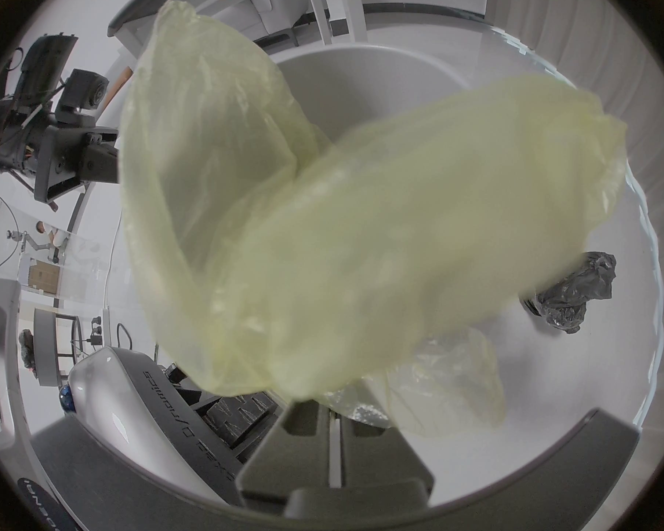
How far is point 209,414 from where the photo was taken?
169mm

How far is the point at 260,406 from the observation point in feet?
0.676

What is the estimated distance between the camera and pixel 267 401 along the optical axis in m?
0.221

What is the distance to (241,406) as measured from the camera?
0.192 metres
